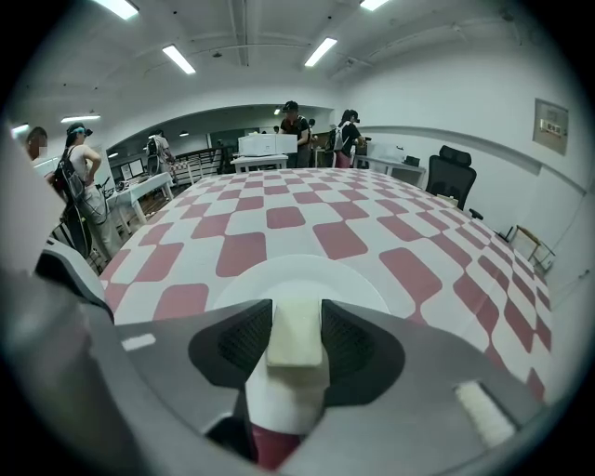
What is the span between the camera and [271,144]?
1.508 metres

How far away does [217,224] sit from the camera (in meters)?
0.245

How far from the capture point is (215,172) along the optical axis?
431.7cm

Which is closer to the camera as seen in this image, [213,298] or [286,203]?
[213,298]

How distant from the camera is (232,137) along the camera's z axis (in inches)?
167.02

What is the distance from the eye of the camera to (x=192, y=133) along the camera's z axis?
3.672 meters

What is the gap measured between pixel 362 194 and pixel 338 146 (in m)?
2.082

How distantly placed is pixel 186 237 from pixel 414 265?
363mm

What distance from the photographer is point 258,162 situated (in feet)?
4.366

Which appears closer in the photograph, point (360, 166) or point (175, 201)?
point (175, 201)

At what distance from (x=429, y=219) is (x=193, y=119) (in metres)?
6.506

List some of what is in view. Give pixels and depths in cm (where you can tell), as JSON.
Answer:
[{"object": "food", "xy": [295, 346]}, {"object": "plate", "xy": [231, 284], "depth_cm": 12.7}]

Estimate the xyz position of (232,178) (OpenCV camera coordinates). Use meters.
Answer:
(-0.292, -0.241, 0.560)

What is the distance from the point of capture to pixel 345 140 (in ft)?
6.265

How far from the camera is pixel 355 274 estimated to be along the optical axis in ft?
0.447

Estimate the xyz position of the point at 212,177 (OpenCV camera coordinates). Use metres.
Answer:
(-0.450, -0.294, 0.631)

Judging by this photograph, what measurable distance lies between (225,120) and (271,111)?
1660mm
